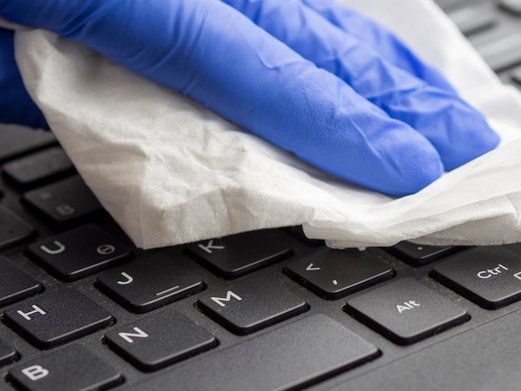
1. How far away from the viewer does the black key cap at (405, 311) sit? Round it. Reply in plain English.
Approximately 24 cm.
